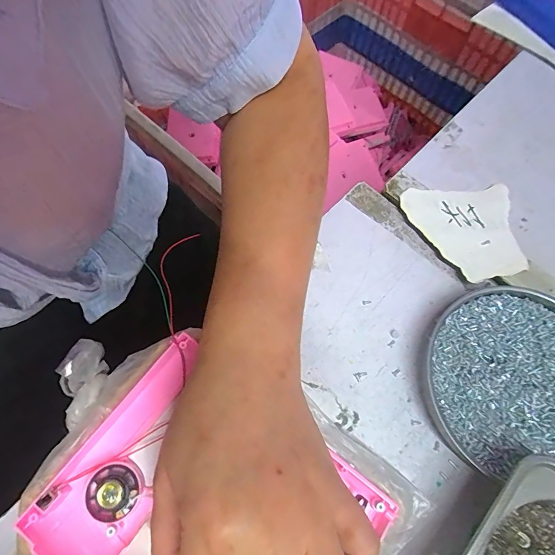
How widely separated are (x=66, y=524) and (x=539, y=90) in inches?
22.87

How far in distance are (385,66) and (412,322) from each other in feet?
3.68

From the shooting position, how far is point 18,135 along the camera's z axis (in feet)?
0.58

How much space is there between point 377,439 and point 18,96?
285mm

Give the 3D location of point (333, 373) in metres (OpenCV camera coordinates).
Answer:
(0.042, 0.072, 0.275)

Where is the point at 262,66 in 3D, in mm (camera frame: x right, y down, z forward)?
(-10, -136, 238)

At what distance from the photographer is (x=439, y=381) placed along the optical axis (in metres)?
0.27

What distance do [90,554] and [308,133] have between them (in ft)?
0.93

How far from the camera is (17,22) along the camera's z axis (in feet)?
0.52

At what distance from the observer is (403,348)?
0.924ft

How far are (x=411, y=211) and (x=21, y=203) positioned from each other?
282 mm

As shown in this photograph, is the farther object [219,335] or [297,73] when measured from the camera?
[297,73]

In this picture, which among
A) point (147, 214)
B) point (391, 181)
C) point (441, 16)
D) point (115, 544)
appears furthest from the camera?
point (441, 16)

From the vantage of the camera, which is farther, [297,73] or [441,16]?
[441,16]

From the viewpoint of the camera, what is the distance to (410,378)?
274 mm

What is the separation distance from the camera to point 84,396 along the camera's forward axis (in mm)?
235

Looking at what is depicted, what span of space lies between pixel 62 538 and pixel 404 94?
4.343 feet

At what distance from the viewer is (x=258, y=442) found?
0.538 ft

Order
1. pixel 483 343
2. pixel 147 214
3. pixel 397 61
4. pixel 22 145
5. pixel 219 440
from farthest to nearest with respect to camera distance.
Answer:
1. pixel 397 61
2. pixel 147 214
3. pixel 483 343
4. pixel 22 145
5. pixel 219 440

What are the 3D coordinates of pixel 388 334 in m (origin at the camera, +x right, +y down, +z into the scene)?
(0.086, 0.044, 0.286)

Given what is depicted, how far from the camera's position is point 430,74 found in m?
1.05

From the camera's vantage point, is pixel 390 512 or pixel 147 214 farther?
pixel 147 214

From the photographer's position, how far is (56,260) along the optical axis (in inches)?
9.07
